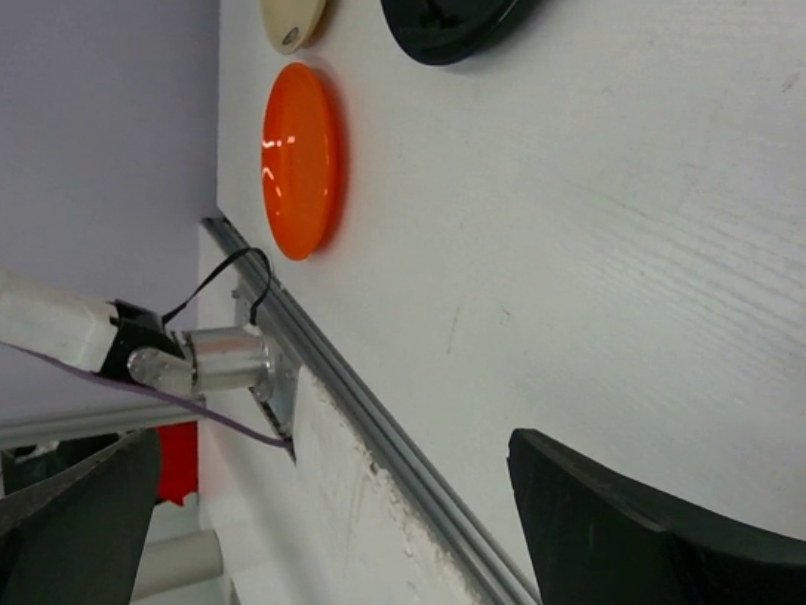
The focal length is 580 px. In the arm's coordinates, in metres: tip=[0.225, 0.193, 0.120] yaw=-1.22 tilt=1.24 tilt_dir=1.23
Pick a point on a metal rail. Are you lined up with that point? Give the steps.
Metal rail: at (485, 562)
Where the gripper would land if it went straight down: (679, 380)
Error right in the image ≈ -0.101 m
Error up in the image ≈ -0.127 m
Image right, in the arm's axes = (cos(yaw), sin(yaw)) = (cos(-1.22), sin(-1.22)) = (0.344, -0.939)
Image up, in the arm's axes = (-sin(yaw), cos(yaw)) = (0.939, 0.344)
Move = error right · image right + error up · image up = -0.101 · (0.344, -0.939) + (-0.127) · (0.939, 0.344) = (-0.154, 0.051) m
New position = tip + move = (0.225, 0.193) + (-0.154, 0.051) = (0.071, 0.244) m
Length of the move = √((-0.154)² + 0.051²) = 0.162 m
Lined up (within 0.02 m)? 0.162 ≥ 0.02, so no
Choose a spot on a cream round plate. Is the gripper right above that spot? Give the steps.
Cream round plate: at (291, 11)
Where the gripper would land if it went straight down: (679, 380)
Error right in the image ≈ -0.341 m
Error up in the image ≈ 0.225 m
Image right, in the arm's axes = (cos(yaw), sin(yaw)) = (cos(-1.22), sin(-1.22)) = (0.344, -0.939)
Image up, in the arm's axes = (-sin(yaw), cos(yaw)) = (0.939, 0.344)
Move = error right · image right + error up · image up = -0.341 · (0.344, -0.939) + 0.225 · (0.939, 0.344) = (0.094, 0.398) m
New position = tip + move = (0.225, 0.193) + (0.094, 0.398) = (0.319, 0.591) m
Length of the move = √(0.094² + 0.398²) = 0.409 m
Lined up (within 0.02 m)? 0.409 ≥ 0.02, so no
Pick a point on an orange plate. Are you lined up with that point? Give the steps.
Orange plate: at (300, 128)
Where the gripper would land if it went straight down: (679, 380)
Error right in the image ≈ -0.330 m
Error up in the image ≈ 0.134 m
Image right, in the arm's axes = (cos(yaw), sin(yaw)) = (cos(-1.22), sin(-1.22)) = (0.344, -0.939)
Image up, in the arm's axes = (-sin(yaw), cos(yaw)) = (0.939, 0.344)
Move = error right · image right + error up · image up = -0.330 · (0.344, -0.939) + 0.134 · (0.939, 0.344) = (0.012, 0.356) m
New position = tip + move = (0.225, 0.193) + (0.012, 0.356) = (0.237, 0.549) m
Length of the move = √(0.012² + 0.356²) = 0.356 m
Lined up (within 0.02 m)? 0.356 ≥ 0.02, so no
